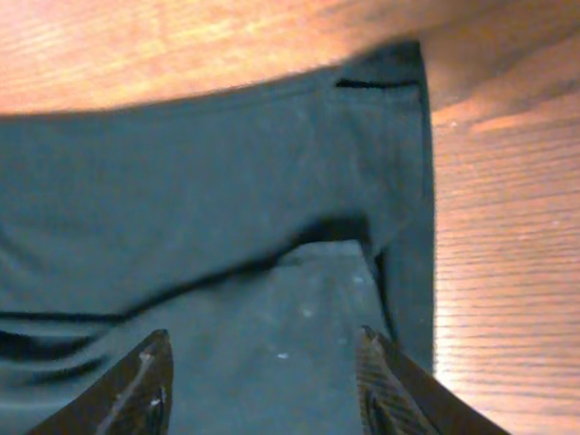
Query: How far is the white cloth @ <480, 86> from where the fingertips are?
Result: I can't spot any white cloth.
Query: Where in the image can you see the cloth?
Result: <180, 207>
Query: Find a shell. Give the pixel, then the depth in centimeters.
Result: I don't see a shell.
